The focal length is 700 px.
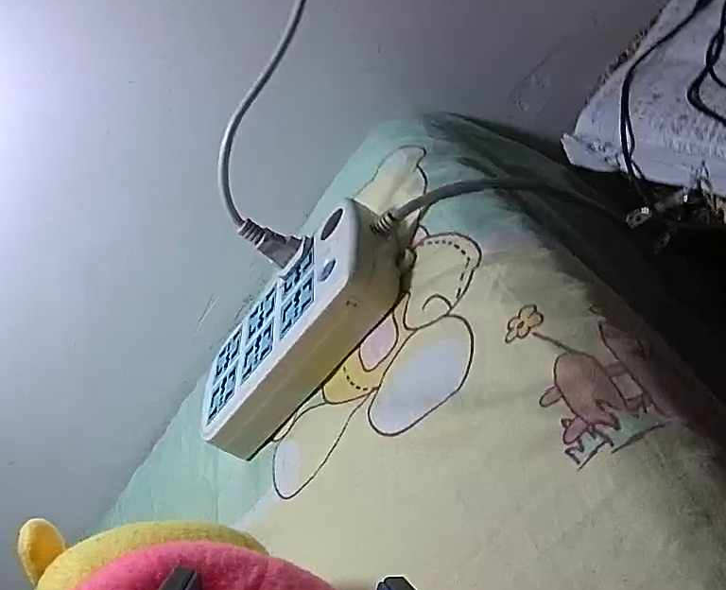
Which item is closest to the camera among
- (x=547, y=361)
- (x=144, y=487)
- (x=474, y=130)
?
(x=547, y=361)

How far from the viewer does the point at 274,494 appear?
370 mm

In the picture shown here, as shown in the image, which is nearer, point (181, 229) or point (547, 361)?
point (547, 361)

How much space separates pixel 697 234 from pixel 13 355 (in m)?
0.576

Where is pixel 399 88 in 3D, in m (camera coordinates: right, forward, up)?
(0.031, 0.547, 0.165)

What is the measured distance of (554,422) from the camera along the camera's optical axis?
219 millimetres

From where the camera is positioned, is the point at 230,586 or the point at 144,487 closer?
the point at 230,586

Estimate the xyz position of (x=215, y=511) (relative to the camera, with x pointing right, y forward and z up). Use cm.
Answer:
(-9.4, 42.9, -13.8)

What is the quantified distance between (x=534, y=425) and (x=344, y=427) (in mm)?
134

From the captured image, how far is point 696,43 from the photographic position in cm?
44.0

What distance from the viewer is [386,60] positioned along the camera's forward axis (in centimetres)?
53.6

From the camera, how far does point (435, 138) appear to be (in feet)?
1.537

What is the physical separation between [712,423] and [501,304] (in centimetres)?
10.7

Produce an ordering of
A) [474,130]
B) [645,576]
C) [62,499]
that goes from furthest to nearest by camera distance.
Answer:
[62,499], [474,130], [645,576]

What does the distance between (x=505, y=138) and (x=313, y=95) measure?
15.1 centimetres

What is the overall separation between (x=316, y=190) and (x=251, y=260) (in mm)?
81

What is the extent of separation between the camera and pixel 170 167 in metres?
0.548

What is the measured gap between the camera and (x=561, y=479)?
0.205 m

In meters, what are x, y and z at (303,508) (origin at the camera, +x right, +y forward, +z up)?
(-0.028, 0.334, -0.104)

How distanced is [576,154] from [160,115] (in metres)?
0.314

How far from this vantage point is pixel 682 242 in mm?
446

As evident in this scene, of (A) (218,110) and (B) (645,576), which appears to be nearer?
(B) (645,576)

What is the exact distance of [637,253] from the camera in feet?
1.333
